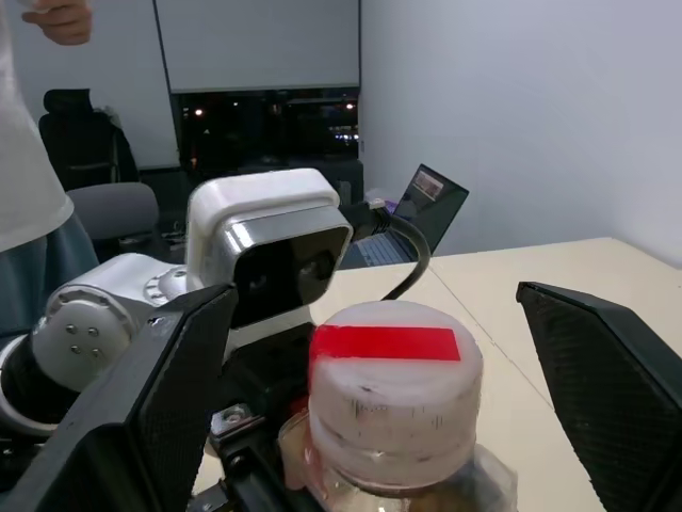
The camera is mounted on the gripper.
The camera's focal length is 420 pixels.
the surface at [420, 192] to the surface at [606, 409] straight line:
1019 millimeters
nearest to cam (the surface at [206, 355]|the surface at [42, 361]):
the surface at [206, 355]
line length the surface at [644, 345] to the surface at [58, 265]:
915 millimeters
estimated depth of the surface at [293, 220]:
127 millimeters
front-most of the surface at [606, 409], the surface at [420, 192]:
the surface at [606, 409]
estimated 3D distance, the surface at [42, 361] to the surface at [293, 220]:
186 millimeters
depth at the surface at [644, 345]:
68 millimeters
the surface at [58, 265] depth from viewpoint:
786 millimeters
